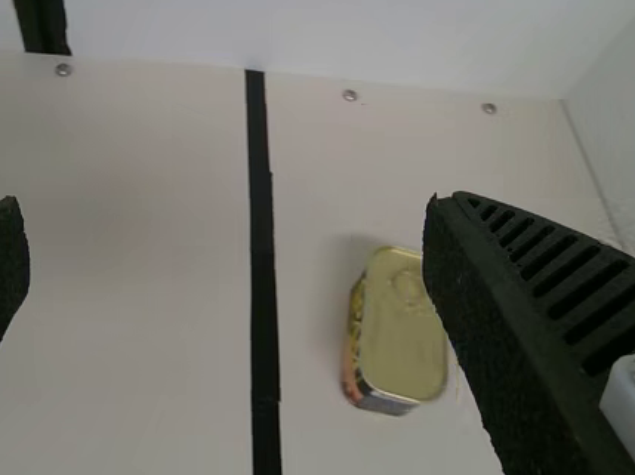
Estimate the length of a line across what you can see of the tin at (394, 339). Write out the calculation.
Actual size ≈ 10.6 cm
Opposite edges: (394, 249), (394, 415)
Apparent size = 415 − 249 = 166 px
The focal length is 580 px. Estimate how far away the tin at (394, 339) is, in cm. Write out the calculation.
Distance from the camera = focal length × actual size ÷ apparent size = 580 × 10.6 ÷ 166 = 37.0 cm
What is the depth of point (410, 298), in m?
0.381
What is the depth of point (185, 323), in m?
0.393
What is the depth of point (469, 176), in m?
0.511
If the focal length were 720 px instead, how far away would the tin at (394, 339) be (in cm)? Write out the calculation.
Distance from the camera = focal length × actual size ÷ apparent size = 720 × 10.6 ÷ 166 = 46.0 cm
